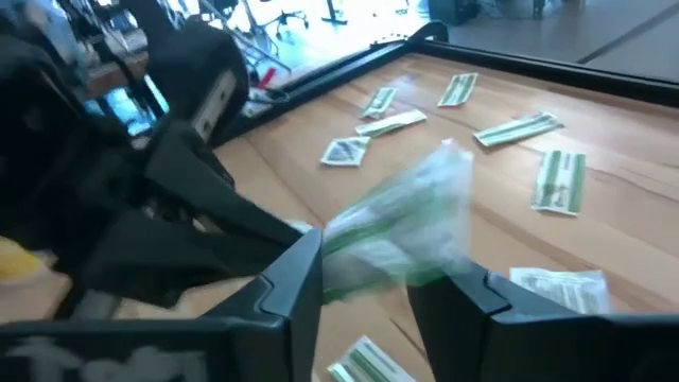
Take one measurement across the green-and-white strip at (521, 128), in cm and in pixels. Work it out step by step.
Physical size ≈ 9.1 cm
Opposite edges: (479, 142), (556, 118)
Size in the image = √((556 − 479)² + (142 − 118)²) = 81 px
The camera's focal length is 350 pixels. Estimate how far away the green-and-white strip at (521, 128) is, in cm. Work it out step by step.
Distance from the camera = focal length × physical size / size in the image = 350 × 9.1 / 81 = 39.3 cm
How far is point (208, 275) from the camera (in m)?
0.14
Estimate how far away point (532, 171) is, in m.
0.33
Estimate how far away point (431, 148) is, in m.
0.39
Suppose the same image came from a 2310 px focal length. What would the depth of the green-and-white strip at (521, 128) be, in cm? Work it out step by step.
Distance from the camera = focal length × physical size / size in the image = 2310 × 9.1 / 81 = 259.5 cm
